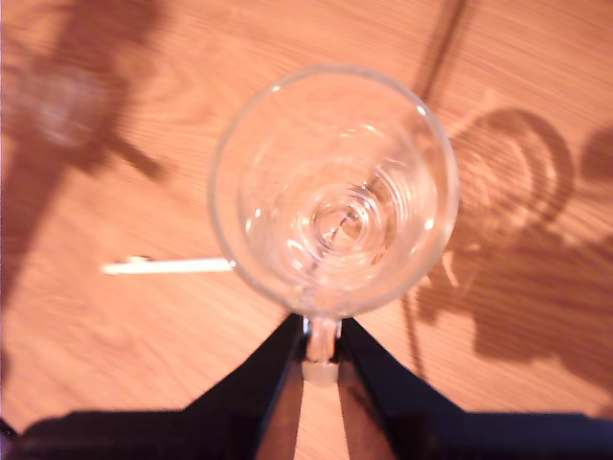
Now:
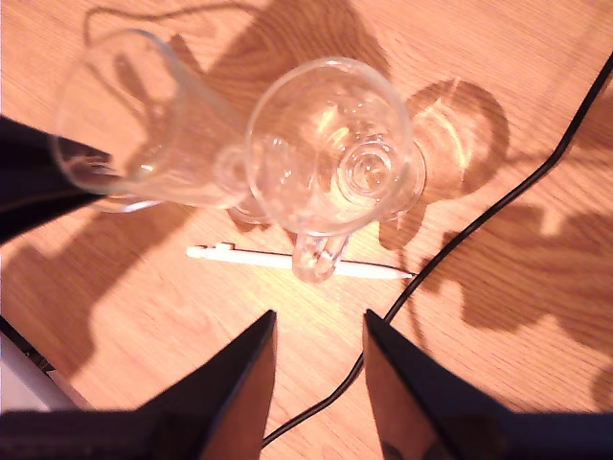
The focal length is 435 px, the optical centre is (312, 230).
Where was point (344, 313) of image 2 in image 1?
[254, 309]
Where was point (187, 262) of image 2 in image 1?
[106, 280]
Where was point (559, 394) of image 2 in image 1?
[456, 357]
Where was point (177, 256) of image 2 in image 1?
[97, 276]
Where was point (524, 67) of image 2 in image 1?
[382, 59]
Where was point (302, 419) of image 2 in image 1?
hidden
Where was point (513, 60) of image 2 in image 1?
[373, 54]
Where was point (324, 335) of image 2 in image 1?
[238, 334]
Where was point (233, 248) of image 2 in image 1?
[148, 261]
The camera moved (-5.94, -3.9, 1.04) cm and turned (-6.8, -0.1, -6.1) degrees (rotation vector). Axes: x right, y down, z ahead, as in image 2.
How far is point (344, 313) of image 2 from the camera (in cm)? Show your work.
Match in image 1: (254, 309)
Lens distortion: small
Without the rotation = (254, 309) rotated by (6.8, 0.1, 6.1) degrees = (250, 250)
Shift in x = 250 - 344 = -94 px
Pixels from centre = 250 - 312 = -62 px
Depth = (focal length * move right - pixels from centre * move ahead) / shift = (435 * (-5.94) - (-62) * 1.04) / (-94) = (-2583.9 - (-64.48)) / (-94) = -2519.42 / (-94) = 26.8 cm
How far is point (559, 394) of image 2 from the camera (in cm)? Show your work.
Match in image 1: (456, 357)
Lens distortion: small
Without the rotation = (456, 357) rotated by (6.8, 0.1, 6.1) degrees = (441, 317)
Shift in x = 441 - 559 = -118 px
Pixels from centre = 441 - 312 = 129 px
Depth = (focal length * move right - pixels from centre * move ahead) / shift = (435 * (-5.94) - 129 * 1.04) / (-118) = (-2583.9 - 134.16) / (-118) = -2718.06 / (-118) = 23.0 cm
